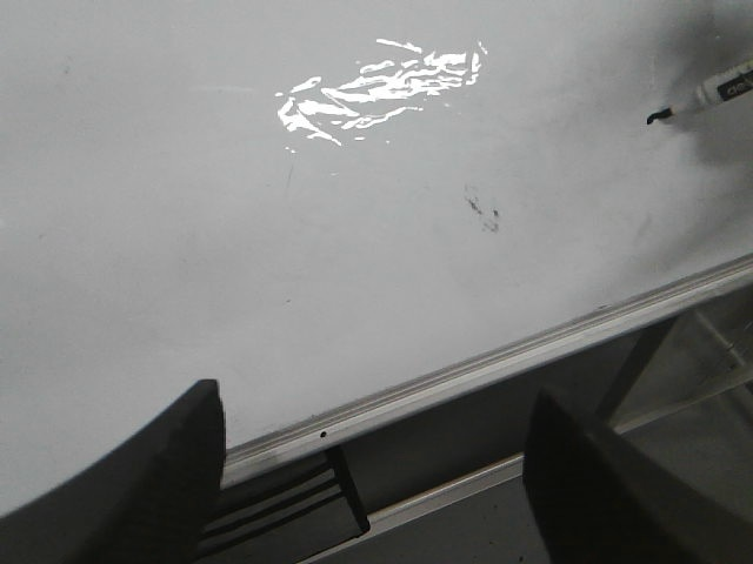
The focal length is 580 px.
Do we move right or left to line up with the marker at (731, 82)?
Right.
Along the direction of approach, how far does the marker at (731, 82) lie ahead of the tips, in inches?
8.8 in.
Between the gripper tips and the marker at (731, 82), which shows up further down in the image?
The gripper tips.
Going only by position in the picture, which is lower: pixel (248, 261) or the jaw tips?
The jaw tips.
